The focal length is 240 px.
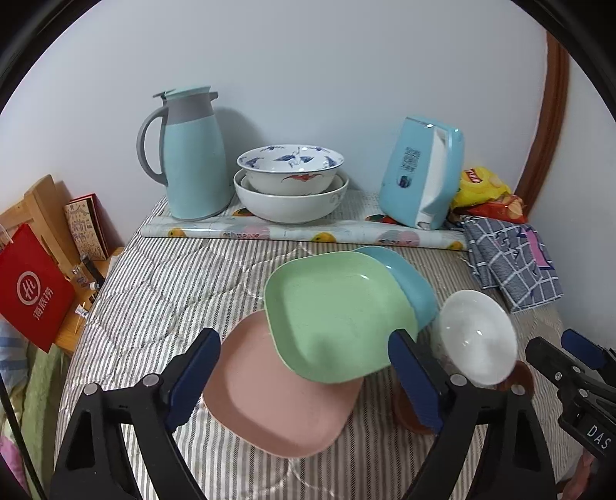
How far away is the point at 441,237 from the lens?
365 millimetres

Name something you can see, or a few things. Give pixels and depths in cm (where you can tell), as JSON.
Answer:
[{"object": "red bag", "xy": [35, 289]}, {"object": "blue thermos jug", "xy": [193, 154], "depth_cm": 32.3}, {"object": "blue plate", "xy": [412, 285], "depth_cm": 30.4}, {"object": "green square plate", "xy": [335, 315], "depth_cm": 24.7}, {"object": "rolled sheet", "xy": [300, 233], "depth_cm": 36.2}, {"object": "pink plate", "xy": [277, 400], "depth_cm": 20.9}]

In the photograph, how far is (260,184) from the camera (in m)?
0.339

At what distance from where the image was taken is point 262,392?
21.4 centimetres

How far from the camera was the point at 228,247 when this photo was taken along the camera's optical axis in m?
0.360

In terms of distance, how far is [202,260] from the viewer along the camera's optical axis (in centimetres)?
33.7

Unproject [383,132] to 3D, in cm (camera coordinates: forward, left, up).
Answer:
(42.2, -16.6, 28.4)

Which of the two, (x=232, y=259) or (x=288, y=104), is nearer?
(x=232, y=259)

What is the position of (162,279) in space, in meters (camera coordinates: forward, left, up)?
(0.309, 0.213, -0.018)

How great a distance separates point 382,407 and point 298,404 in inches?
3.51

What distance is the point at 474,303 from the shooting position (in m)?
0.242

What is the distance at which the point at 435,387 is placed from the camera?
0.210 ft

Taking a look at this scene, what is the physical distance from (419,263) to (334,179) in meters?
0.206

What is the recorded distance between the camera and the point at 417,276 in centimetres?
30.1

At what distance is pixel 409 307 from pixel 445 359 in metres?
0.068

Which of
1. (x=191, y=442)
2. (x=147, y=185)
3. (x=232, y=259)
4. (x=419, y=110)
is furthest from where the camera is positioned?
(x=147, y=185)

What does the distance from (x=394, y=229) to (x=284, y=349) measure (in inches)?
10.68

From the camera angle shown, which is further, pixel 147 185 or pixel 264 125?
pixel 147 185
